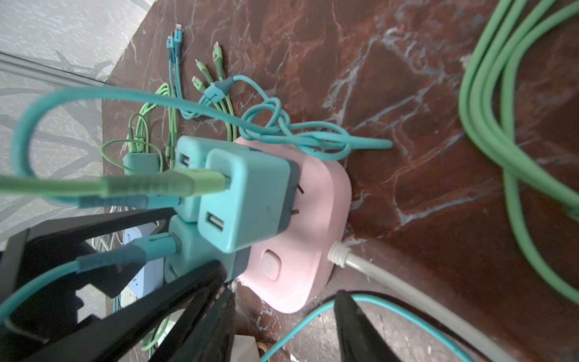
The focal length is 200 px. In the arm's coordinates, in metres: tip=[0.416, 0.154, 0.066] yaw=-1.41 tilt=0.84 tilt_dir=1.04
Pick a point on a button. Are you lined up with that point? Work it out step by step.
Button: at (270, 265)
Spot straight below the gripper: (310, 279)
Error right in the image ≈ -0.028 m
Error up in the image ≈ 0.003 m
Image right, in the arm's axes = (cos(yaw), sin(yaw)) = (cos(-1.41), sin(-1.41)) = (0.160, -0.987)
Image up, in the arm's axes = (-sin(yaw), cos(yaw)) = (0.987, 0.160)
Move = error right × image right + error up × image up = -0.028 × (0.160, -0.987) + 0.003 × (0.987, 0.160) = (-0.002, 0.028) m
Target = tip + move = (0.416, 0.154) + (-0.002, 0.028) = (0.414, 0.182) m
Distance to move = √((-0.002)² + 0.028²) = 0.028 m
Lined up (within 0.02 m)? 0.028 ≥ 0.02, so no
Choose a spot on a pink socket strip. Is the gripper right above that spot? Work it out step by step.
Pink socket strip: at (313, 194)
Spot straight below the gripper: (310, 279)
Error right in the image ≈ 0.003 m
Error up in the image ≈ 0.045 m
Image right, in the arm's axes = (cos(yaw), sin(yaw)) = (cos(-1.41), sin(-1.41)) = (0.160, -0.987)
Image up, in the arm's axes = (-sin(yaw), cos(yaw)) = (0.987, 0.160)
Move = error right × image right + error up × image up = 0.003 × (0.160, -0.987) + 0.045 × (0.987, 0.160) = (0.045, 0.004) m
Target = tip + move = (0.416, 0.154) + (0.045, 0.004) = (0.461, 0.158) m
Distance to move = √(0.045² + 0.004²) = 0.045 m
Lined up (within 0.02 m)? 0.045 ≥ 0.02, so no
